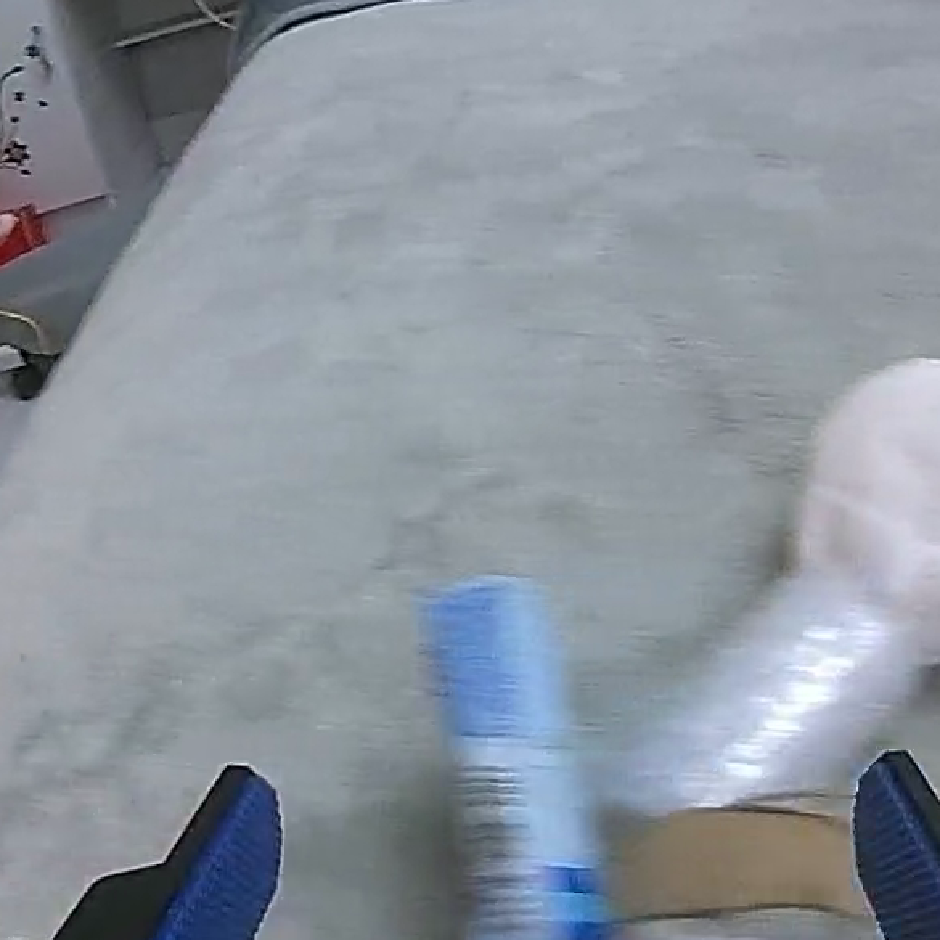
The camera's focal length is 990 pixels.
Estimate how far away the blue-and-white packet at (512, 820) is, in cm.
14.1
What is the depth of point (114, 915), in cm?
8.1
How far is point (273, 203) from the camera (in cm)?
45.0
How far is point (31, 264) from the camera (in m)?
1.232
